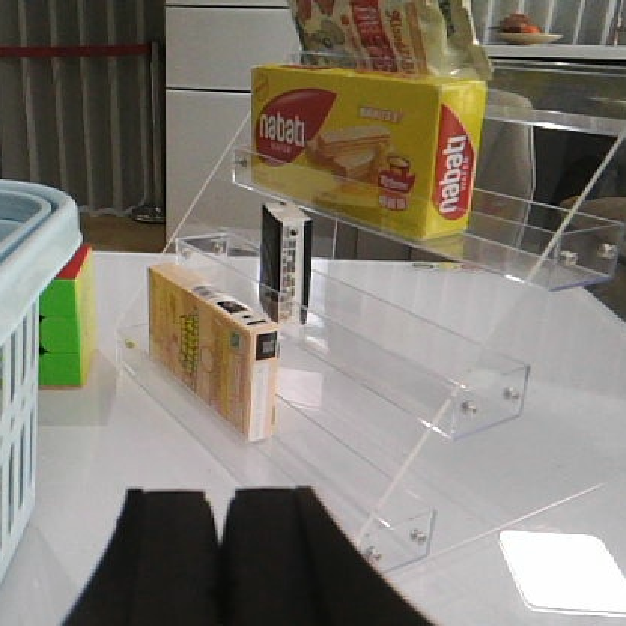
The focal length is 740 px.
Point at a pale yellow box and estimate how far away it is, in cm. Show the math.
Location: (376, 149)
Endpoints: (357, 220), (370, 73)
Apparent span = √((370 - 357)² + (220 - 73)²) = 148 px
Physical span ≈ 9.2 cm
Distance = focal length · physical span / apparent span = 740 · 9.2 / 148 = 46.0 cm
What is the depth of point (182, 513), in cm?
10.4
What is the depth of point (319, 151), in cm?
51.5
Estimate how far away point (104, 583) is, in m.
0.09
